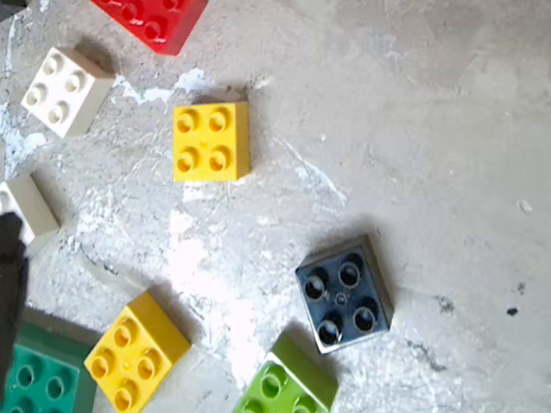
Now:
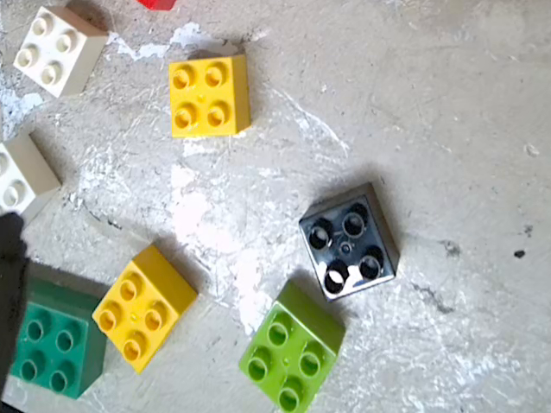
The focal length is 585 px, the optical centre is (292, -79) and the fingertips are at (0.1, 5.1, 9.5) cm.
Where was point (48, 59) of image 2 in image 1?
[56, 99]
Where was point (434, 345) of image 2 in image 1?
[427, 404]
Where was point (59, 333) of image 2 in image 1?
[49, 380]
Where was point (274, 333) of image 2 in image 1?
[266, 385]
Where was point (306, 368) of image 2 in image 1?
out of view
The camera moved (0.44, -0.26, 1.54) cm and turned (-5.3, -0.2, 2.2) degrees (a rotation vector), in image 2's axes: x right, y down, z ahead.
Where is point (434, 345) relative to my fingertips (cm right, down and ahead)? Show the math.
Same point in image 1: (427, 404)
Lens distortion: small
Without the rotation = (427, 404) rotated by (5.3, 0.2, -2.2) degrees = (436, 315)
Shift in y = 315 - 345 = -30 px
Pixels from centre = 315 - (-79) = 394 px
Depth = (focal length * move down - pixels from centre * move ahead) / shift = (585 * (-0.26) - 394 * 1.54) / (-30) = (-152.1 - 606.76) / (-30) = -758.86 / (-30) = 25.3 cm
Right of the camera: about 6.2 cm
Down from the camera: about 17.1 cm
From the fingertips = (right, down, depth) - fingertips = (6.2, 17.1, 25.3) - (0.1, 5.1, 9.5) = (6.1, 12.0, 15.8) cm
Would closing now pinch that exact spot? no
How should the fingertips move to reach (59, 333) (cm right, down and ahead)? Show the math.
Same point in image 1: (49, 380)
Lens distortion: small
Without the rotation = (49, 380) rotated by (5.3, 0.2, -2.2) degrees = (83, 306)
Shift in y = 306 - 333 = -27 px
Pixels from centre = 306 - (-79) = 385 px
Depth = (focal length * move down - pixels from centre * move ahead) / shift = (585 * (-0.26) - 385 * 1.54) / (-27) = (-152.1 - 592.9) / (-27) = -745 / (-27) = 27.6 cm
Right of the camera: about -11.0 cm
Down from the camera: about 18.2 cm
From the fingertips = (right, down, depth) - fingertips = (-11.0, 18.2, 27.6) - (0.1, 5.1, 9.5) = (-11.1, 13.1, 18.1) cm
Would closing now pinch that exact spot? no
